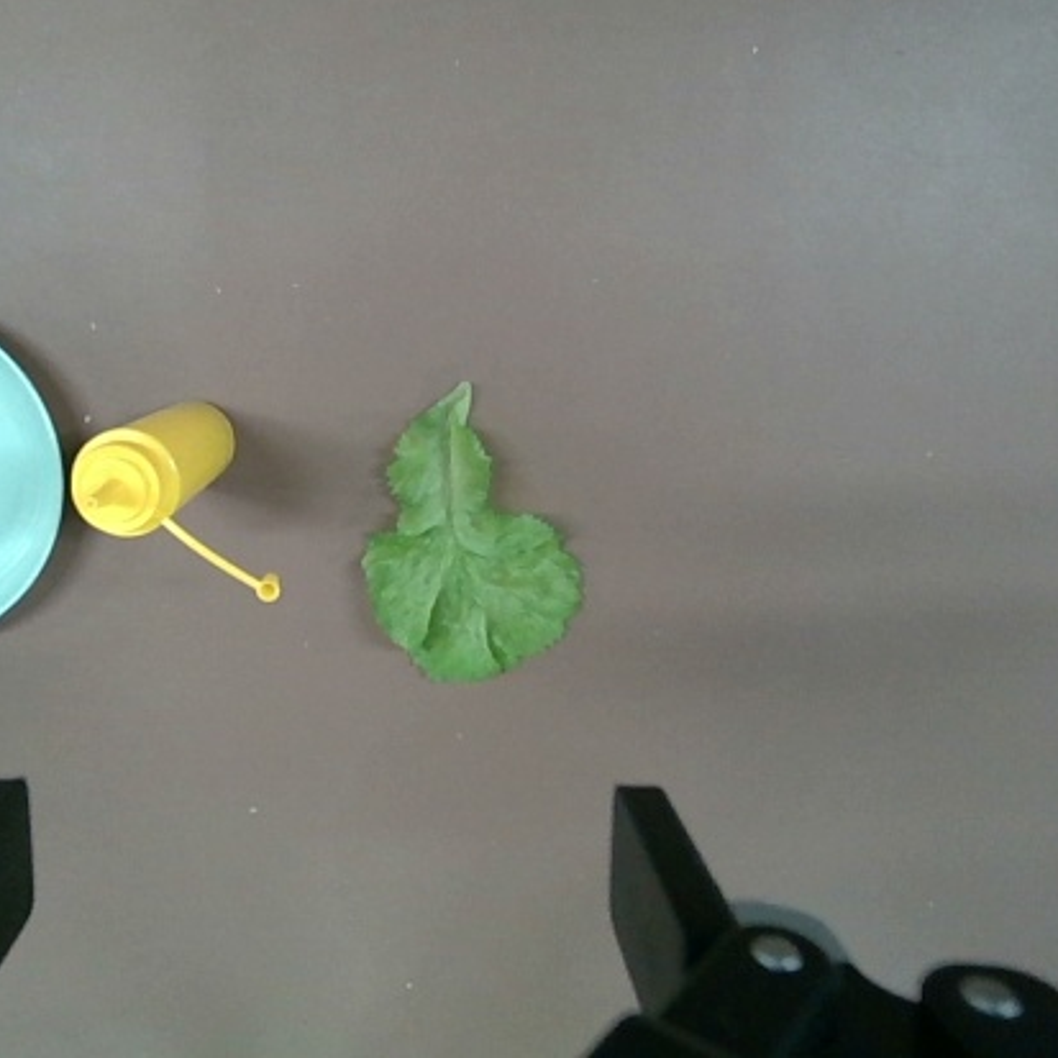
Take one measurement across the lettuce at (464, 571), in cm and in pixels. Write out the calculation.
Real size ≈ 14.3 cm
Opposite edges: (392, 452), (520, 662)
Apparent size = √((520 − 392)² + (662 − 452)²) = 246 px
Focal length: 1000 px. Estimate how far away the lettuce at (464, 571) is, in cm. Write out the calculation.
Depth = focal length × real size / apparent size = 1000 × 14.3 / 246 = 58.1 cm
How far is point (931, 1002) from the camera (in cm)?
9.6
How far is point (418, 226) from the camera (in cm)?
54.2
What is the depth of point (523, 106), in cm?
53.0
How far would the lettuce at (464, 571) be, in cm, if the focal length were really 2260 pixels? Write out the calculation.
Depth = focal length × real size / apparent size = 2260 × 14.3 / 246 = 131.4 cm
